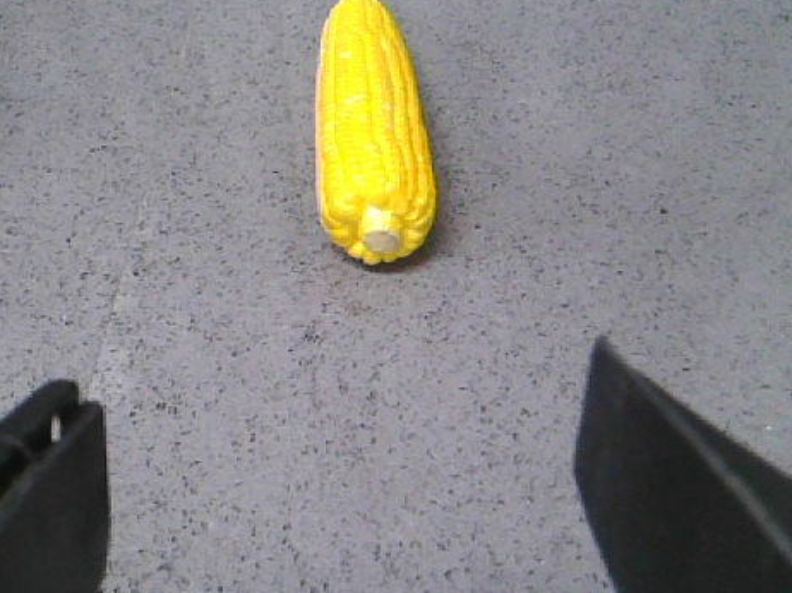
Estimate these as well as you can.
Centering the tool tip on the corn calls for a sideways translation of 1.9 centimeters right.
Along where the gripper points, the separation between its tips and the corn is 24.6 centimeters.
